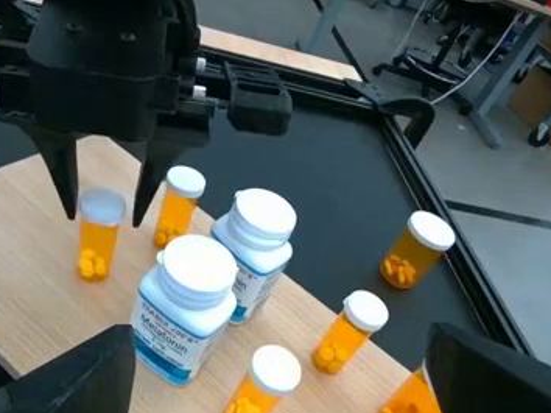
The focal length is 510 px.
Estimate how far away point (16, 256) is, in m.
0.329
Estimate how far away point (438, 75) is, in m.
3.246
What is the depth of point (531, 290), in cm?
213.4
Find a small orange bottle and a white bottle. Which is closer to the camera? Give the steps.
Small orange bottle: at (427, 239), depth ≈ 45.6 cm
White bottle: at (186, 303), depth ≈ 25.5 cm
Comparison: 25.5 < 45.6
Answer: white bottle
